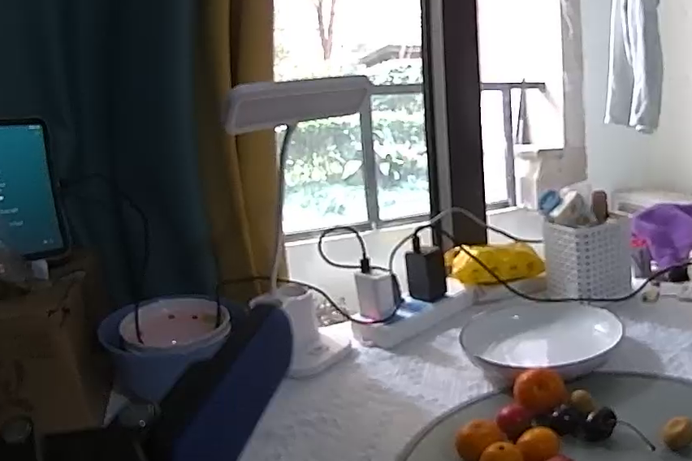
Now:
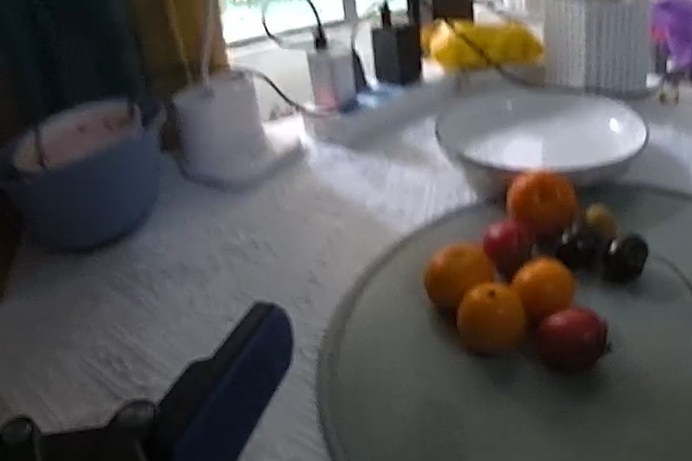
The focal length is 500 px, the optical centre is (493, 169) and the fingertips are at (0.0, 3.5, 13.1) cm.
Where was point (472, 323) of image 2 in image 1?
out of view
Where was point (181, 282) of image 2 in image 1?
[267, 443]
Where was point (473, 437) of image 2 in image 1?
out of view
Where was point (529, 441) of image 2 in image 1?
out of view
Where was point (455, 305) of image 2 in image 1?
[477, 459]
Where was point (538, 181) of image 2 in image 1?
[536, 375]
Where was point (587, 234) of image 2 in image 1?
[572, 410]
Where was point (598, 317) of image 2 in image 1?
out of view
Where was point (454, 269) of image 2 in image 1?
[475, 435]
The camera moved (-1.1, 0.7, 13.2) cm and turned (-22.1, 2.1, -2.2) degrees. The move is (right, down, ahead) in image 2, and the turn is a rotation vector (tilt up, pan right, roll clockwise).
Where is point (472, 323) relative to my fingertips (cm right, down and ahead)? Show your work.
Match in image 1: out of view, so can't triangulate
Estimated depth ≈ 22.4 cm
Right of the camera ≈ -1.0 cm
Down from the camera ≈ 7.2 cm
From the fingertips = (right, down, depth) − fingertips = (-1.0, 7.2, 22.4) − (0.0, 3.5, 13.1) = (-1.0, 3.7, 9.3) cm
Between the fingers? no
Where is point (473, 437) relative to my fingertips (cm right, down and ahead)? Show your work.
Match in image 1: out of view, so can't triangulate
Estimated depth ≈ 19.5 cm
Right of the camera ≈ -0.9 cm
Down from the camera ≈ 11.7 cm
From the fingertips = (right, down, depth) − fingertips = (-0.9, 11.7, 19.5) − (0.0, 3.5, 13.1) = (-0.9, 8.2, 6.4) cm
Between the fingers? no
